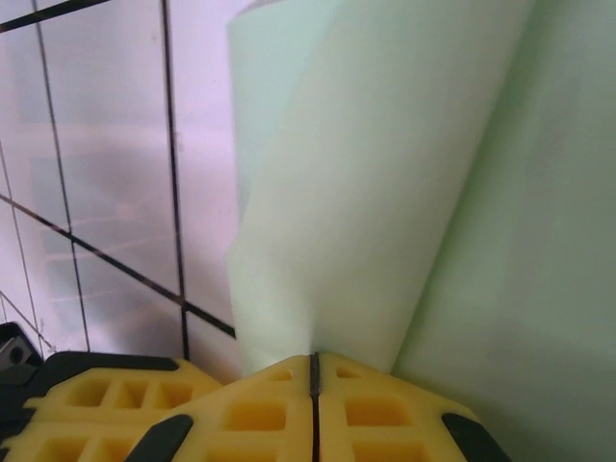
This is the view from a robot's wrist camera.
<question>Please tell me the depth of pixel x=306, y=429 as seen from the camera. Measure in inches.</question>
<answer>Its depth is about 2.4 inches.</answer>
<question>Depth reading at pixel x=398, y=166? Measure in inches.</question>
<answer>It's about 2.8 inches away.</answer>
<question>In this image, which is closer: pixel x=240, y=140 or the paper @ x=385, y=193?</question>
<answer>The closer one is the paper @ x=385, y=193.</answer>
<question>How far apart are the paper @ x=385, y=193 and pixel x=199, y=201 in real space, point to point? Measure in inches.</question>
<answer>About 2.5 inches, straight-line.</answer>
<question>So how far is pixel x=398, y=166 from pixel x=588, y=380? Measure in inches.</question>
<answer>About 1.8 inches, straight-line.</answer>
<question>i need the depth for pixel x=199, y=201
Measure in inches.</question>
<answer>It's roughly 4.5 inches from the lens.</answer>
